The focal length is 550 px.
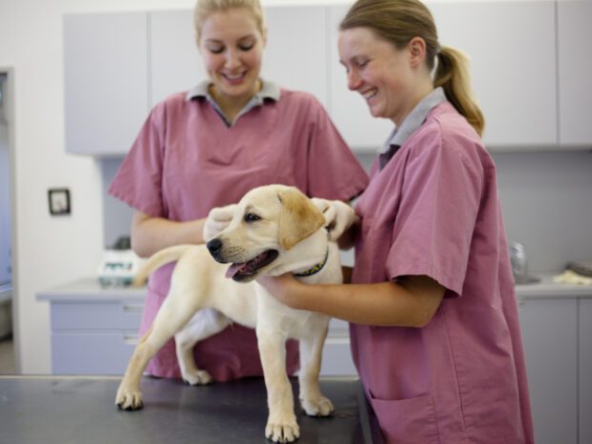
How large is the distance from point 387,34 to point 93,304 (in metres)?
2.15

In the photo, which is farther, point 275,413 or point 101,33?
point 101,33

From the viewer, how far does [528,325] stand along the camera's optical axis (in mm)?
2579

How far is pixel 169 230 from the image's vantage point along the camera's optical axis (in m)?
1.32

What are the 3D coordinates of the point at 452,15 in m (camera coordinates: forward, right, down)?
(2.73, 0.78, -1.03)

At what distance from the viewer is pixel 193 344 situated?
135 centimetres

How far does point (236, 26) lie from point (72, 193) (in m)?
2.38

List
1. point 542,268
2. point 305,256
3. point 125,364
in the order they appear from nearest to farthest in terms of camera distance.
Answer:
point 305,256
point 125,364
point 542,268

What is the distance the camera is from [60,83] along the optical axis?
324 centimetres

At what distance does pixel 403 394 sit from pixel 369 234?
30 cm

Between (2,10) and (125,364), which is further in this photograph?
(2,10)

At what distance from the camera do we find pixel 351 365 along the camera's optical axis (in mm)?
2636

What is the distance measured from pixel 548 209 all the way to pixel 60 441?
2.88 meters

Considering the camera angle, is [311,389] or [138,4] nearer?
[311,389]

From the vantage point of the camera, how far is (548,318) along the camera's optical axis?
257 centimetres

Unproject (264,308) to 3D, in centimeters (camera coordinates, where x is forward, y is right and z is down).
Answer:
(106, -6, 17)

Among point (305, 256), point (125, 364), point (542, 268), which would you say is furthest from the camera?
point (542, 268)

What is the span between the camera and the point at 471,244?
3.17 ft

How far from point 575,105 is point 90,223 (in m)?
2.74

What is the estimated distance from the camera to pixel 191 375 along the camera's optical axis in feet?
4.43

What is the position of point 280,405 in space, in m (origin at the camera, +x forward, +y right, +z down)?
(1.01, -0.03, 0.34)

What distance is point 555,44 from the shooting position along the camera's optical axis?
9.00 feet

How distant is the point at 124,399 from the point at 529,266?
2.62 metres
